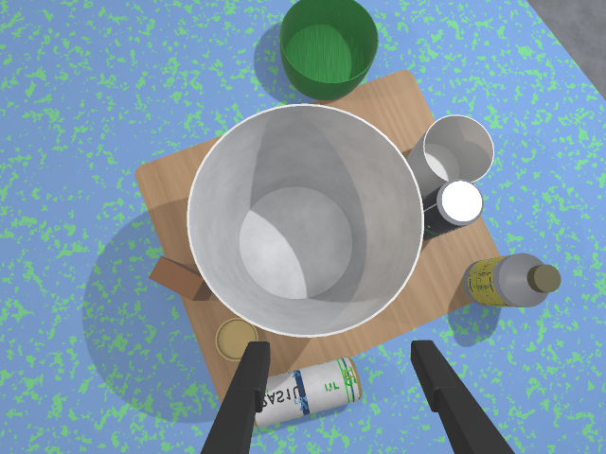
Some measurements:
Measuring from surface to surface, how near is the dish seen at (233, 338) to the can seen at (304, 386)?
29 mm
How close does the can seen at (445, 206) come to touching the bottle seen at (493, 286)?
63 mm
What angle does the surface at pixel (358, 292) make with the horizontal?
80°
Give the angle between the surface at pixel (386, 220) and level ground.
80°
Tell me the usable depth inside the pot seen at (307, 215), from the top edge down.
186 mm
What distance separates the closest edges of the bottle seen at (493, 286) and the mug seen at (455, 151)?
69 mm
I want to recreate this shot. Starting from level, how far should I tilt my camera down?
80°
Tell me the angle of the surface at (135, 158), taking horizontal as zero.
0°
